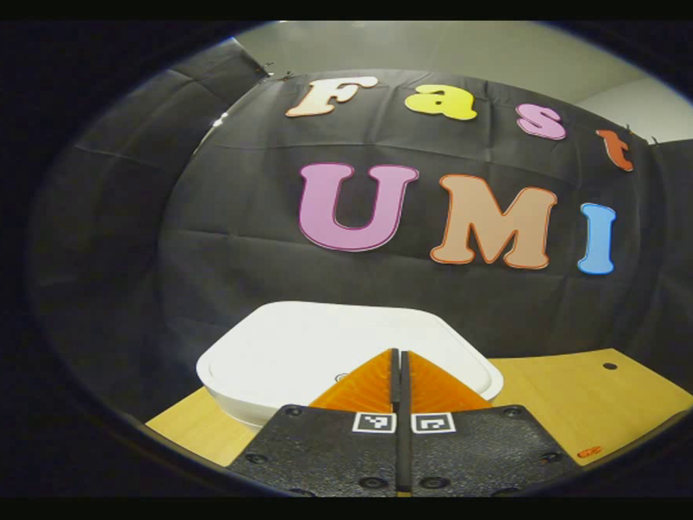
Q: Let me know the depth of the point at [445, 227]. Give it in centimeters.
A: 56.7
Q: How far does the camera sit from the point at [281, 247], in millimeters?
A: 676
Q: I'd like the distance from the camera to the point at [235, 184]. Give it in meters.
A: 0.682
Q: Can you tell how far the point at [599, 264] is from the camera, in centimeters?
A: 43.7
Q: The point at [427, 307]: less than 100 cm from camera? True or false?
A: true
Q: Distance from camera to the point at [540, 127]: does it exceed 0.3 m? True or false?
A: true
